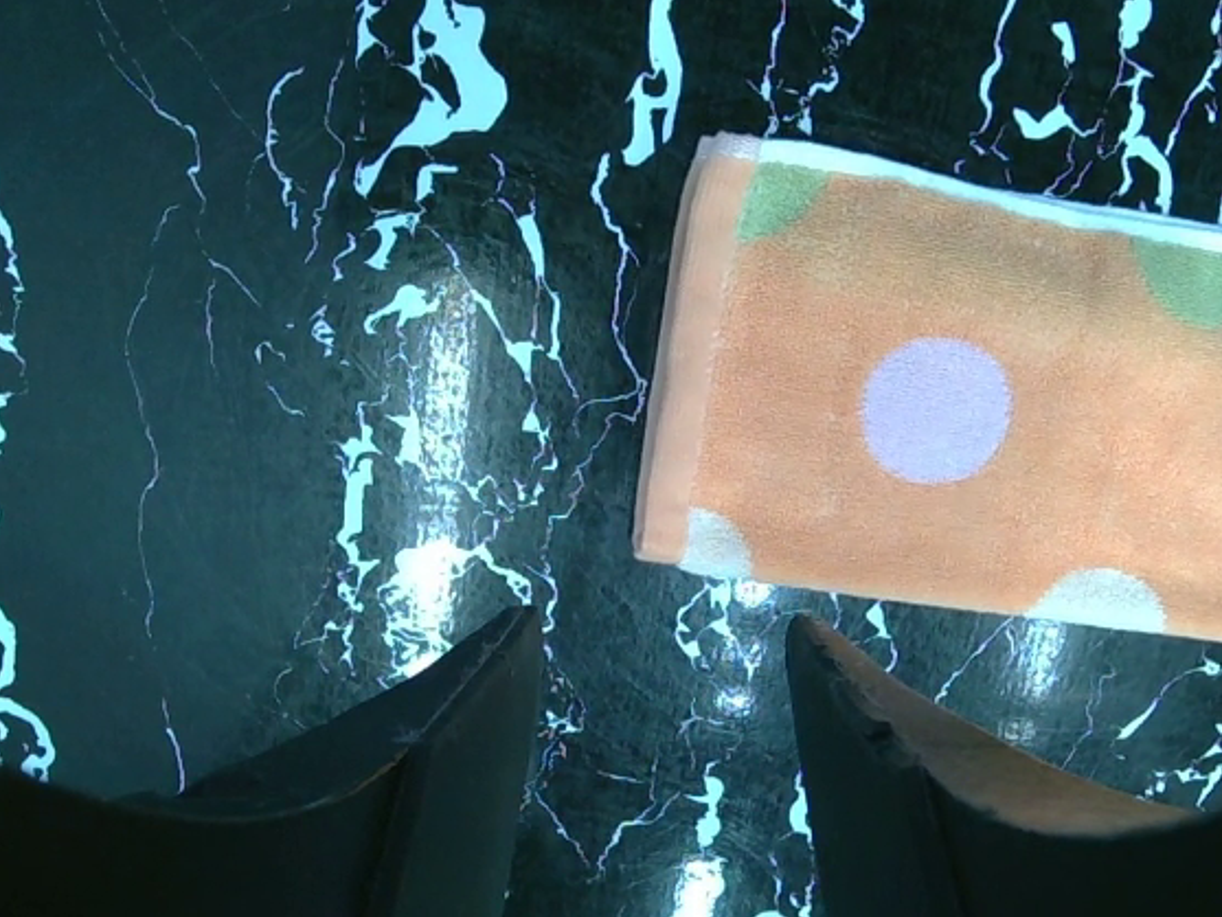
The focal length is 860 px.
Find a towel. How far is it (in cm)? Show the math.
Location: (937, 391)
Endpoints: (999, 610), (1055, 201)
Size in the image = √((1055 − 999)² + (610 − 201)²) = 413 px
Real size ≈ 12.4 cm
Distance = focal length × real size ÷ size in the image = 860 × 12.4 ÷ 413 = 25.8 cm
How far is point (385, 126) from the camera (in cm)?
22.7
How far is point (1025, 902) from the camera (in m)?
0.052
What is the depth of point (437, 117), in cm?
22.7
